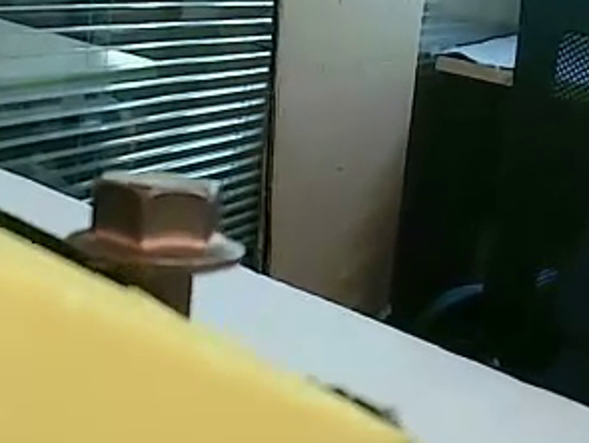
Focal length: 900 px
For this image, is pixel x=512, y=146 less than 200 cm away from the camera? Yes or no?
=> Yes.
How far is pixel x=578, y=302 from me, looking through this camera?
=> 56.2 cm.
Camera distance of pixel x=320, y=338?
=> 47.0 cm.
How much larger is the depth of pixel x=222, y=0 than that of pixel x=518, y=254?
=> 76.7 cm.
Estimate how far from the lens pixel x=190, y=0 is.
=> 143.9 cm.
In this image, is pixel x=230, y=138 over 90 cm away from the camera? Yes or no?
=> Yes.
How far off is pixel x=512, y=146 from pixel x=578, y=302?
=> 19.4 cm.
